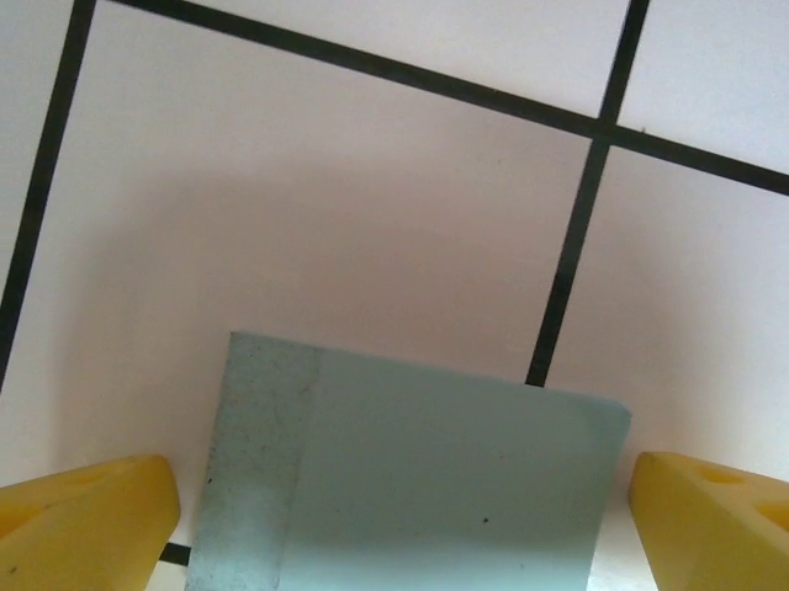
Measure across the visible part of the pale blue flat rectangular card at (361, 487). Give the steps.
Real size: about 7.7 cm
Edge pixels: (210, 460), (598, 531)
Size in the image = sqrt((598 - 210)^2 + (531 - 460)^2) = 394 px
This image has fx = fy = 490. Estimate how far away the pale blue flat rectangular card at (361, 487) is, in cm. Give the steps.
Depth = focal length * real size / size in the image = 490 * 7.7 / 394 = 9.6 cm
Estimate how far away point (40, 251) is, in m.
0.091
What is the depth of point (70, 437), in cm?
9.2
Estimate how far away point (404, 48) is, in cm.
9.1
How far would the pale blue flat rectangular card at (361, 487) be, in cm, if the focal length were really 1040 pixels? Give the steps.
Depth = focal length * real size / size in the image = 1040 * 7.7 / 394 = 20.3 cm
